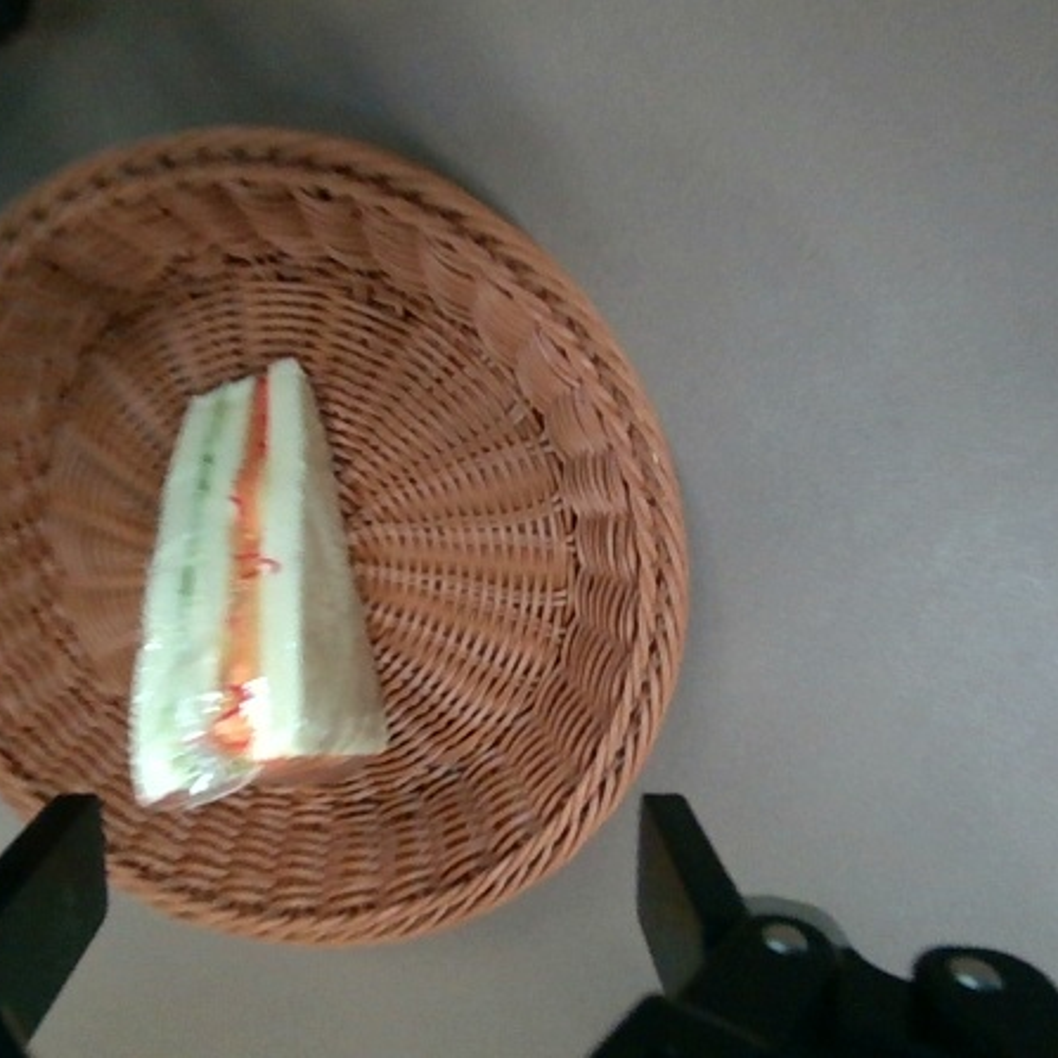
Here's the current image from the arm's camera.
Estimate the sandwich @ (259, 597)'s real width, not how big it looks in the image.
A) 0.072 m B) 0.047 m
A
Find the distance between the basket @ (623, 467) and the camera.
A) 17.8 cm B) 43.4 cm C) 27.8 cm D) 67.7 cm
C
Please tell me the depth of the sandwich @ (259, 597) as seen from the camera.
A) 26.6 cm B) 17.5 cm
A
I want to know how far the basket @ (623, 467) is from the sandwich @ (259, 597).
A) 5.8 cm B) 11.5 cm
B
